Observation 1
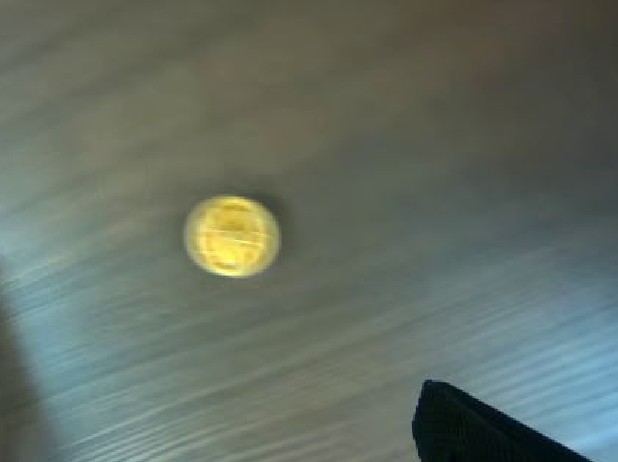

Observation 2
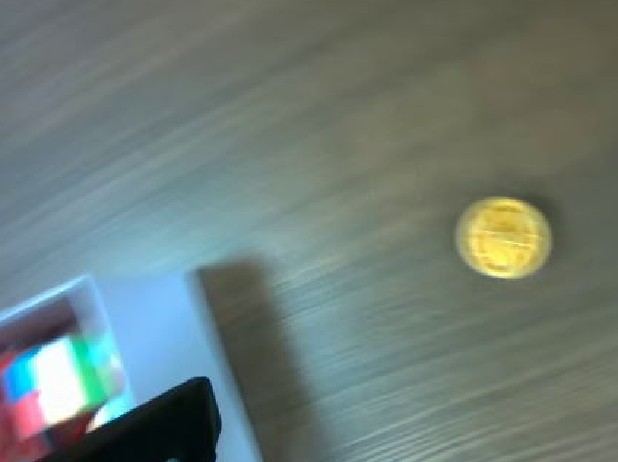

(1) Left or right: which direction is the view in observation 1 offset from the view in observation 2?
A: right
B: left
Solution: A
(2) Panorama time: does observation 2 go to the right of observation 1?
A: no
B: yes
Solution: A
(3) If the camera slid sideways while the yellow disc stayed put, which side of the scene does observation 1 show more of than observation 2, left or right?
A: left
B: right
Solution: B
